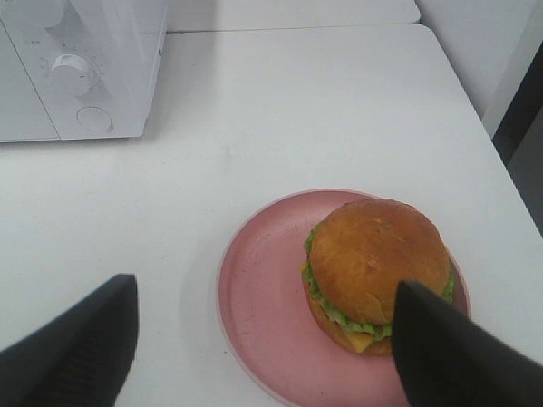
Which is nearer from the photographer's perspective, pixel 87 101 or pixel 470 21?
pixel 87 101

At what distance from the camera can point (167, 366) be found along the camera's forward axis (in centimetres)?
37.1

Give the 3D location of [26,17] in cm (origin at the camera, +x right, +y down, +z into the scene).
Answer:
(-20.6, -15.7, 38.2)

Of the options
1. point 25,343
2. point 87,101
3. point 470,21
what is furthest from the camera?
point 470,21

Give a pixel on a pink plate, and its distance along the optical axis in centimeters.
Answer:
(262, 307), 39.9 centimeters

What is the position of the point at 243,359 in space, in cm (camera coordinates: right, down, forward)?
(-2.3, 12.5, 36.9)

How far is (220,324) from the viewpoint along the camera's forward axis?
14.58 inches

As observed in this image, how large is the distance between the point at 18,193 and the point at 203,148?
20.0 centimetres

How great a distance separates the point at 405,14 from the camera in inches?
27.33

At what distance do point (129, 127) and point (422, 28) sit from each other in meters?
0.452

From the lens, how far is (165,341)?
1.259 feet

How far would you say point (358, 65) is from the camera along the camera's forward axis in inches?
24.28

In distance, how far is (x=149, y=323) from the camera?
393mm

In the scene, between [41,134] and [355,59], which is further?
[355,59]

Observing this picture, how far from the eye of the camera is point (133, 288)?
0.111 metres

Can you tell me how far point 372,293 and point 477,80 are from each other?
1.320 ft

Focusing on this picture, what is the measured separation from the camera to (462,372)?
8.6cm

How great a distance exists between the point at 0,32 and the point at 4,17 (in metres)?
0.017

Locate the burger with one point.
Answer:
[370,263]
